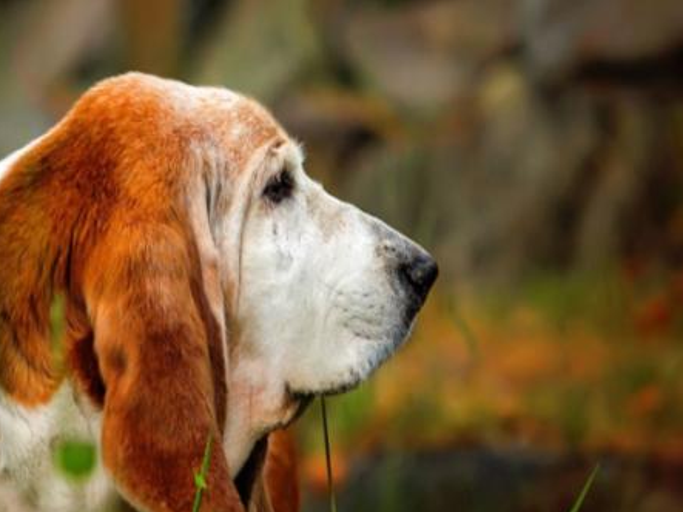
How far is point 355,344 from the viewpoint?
7.50ft

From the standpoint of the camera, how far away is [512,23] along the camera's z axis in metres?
7.25

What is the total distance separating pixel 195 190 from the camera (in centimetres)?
219

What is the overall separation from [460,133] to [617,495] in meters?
3.39

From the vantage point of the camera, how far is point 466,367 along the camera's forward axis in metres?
5.32

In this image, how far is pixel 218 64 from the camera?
8.41 m

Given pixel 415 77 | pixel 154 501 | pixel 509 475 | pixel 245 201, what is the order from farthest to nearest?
pixel 415 77 → pixel 509 475 → pixel 245 201 → pixel 154 501

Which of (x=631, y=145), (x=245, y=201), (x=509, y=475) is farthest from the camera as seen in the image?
(x=631, y=145)

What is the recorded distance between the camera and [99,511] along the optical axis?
207 cm

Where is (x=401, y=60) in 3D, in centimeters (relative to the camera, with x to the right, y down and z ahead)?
(31, -101, 752)

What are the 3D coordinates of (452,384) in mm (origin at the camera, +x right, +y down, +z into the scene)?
(390, 452, 5244)

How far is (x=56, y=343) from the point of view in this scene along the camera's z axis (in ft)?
5.72

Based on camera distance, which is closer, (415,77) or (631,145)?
(631,145)

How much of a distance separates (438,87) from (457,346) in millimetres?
2017

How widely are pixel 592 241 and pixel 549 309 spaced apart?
62 cm

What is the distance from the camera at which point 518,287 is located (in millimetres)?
6177

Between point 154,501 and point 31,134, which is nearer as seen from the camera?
point 154,501

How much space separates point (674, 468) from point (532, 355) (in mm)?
1622

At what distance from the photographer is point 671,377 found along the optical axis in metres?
4.58

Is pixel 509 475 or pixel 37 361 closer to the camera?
pixel 37 361

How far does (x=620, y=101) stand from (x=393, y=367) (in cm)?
170

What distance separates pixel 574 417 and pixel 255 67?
4.16 metres

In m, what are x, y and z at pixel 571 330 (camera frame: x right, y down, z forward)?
(0.85, 0.27, 5.48)
